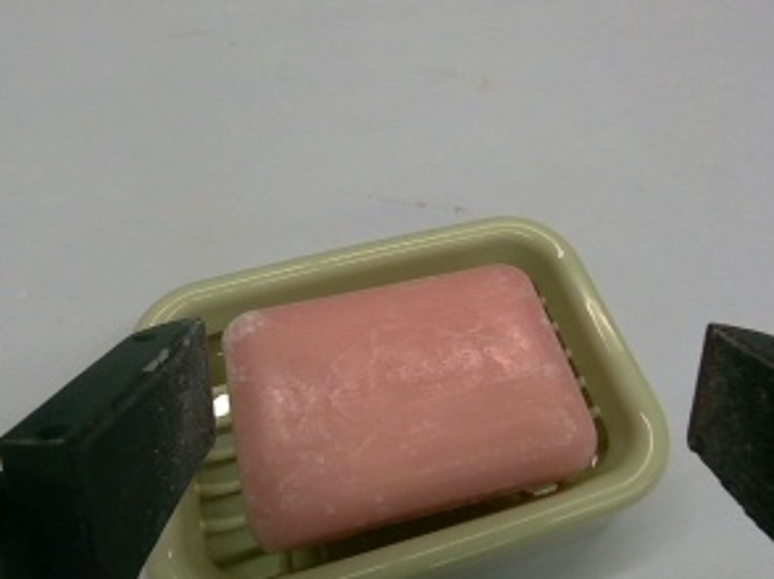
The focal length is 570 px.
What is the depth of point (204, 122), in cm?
22.3
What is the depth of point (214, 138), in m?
0.219
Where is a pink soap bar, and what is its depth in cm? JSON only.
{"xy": [412, 411], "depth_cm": 12.1}
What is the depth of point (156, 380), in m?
0.078
